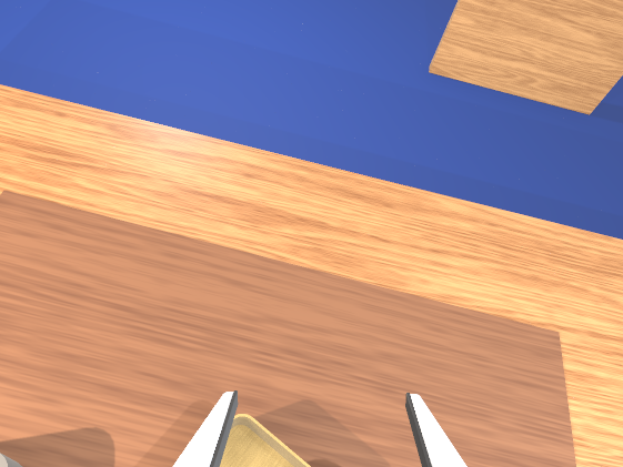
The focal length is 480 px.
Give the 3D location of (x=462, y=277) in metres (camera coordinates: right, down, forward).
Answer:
(0.180, 0.053, 0.569)

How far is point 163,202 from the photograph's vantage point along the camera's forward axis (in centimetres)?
55.8

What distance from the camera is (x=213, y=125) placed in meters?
1.515

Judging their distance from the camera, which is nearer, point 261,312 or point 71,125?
point 261,312

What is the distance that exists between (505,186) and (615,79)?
668mm

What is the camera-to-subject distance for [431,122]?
171.0 cm

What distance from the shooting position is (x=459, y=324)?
1.740ft

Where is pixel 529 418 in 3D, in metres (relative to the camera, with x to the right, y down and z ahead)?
(0.221, 0.188, 0.482)

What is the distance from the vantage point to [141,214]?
54.3 cm

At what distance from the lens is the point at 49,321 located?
0.457m

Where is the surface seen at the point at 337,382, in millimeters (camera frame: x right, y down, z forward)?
(25, 146, 470)

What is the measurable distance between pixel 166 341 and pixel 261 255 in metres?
0.137

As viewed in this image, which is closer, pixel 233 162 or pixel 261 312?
pixel 261 312

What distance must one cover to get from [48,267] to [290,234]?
0.253 metres

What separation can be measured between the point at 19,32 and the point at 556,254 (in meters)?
1.764

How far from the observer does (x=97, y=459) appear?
0.400m

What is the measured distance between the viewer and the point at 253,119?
1.563m

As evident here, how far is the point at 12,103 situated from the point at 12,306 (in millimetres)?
286

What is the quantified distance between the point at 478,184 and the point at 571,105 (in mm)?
675

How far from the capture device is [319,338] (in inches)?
19.40
